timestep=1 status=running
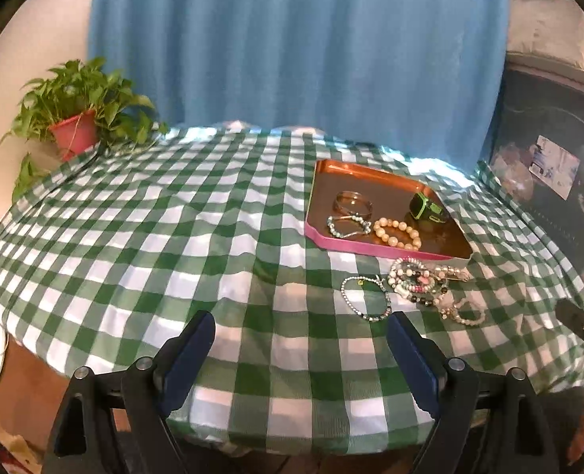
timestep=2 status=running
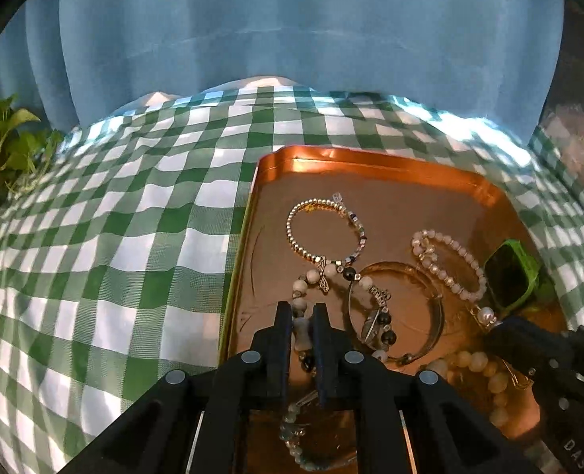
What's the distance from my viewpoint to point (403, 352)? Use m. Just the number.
0.113
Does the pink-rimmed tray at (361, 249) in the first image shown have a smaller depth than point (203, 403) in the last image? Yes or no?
No
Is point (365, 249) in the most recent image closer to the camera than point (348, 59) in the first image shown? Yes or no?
Yes
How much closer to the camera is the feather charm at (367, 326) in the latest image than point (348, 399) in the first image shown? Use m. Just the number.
0.031
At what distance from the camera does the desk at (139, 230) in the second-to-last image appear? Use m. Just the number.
0.282
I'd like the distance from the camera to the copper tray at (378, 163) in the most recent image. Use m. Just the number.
0.209
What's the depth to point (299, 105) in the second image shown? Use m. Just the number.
0.310
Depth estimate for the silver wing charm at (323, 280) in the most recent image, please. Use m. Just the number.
0.142
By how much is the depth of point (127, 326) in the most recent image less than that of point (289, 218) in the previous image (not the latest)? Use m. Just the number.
0.203
